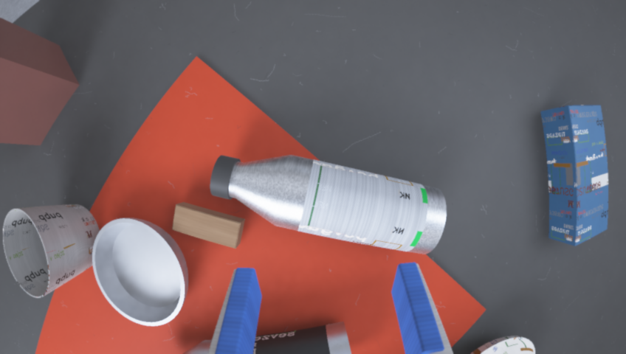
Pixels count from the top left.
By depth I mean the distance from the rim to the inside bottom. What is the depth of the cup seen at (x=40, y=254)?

0.07 meters.

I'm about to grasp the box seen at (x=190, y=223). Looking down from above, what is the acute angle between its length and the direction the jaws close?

15°.

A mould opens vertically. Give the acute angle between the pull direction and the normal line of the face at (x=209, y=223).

0°.

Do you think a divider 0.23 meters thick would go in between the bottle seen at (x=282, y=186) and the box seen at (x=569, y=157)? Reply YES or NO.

NO.

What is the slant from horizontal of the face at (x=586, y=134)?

0°.

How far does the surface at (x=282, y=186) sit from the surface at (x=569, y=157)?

0.27 meters.

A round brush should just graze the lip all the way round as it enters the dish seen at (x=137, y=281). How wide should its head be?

0.09 meters.

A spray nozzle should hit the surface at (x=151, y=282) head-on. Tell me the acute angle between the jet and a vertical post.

0°.

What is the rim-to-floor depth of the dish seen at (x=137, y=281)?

0.02 meters.

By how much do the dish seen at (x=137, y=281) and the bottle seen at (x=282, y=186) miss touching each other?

0.06 meters.

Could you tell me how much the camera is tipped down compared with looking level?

87°.

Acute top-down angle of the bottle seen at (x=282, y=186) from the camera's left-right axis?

12°.

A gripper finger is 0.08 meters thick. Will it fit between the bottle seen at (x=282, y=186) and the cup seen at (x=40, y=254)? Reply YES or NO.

YES.

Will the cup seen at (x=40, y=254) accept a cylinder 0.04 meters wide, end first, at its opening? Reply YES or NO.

YES.

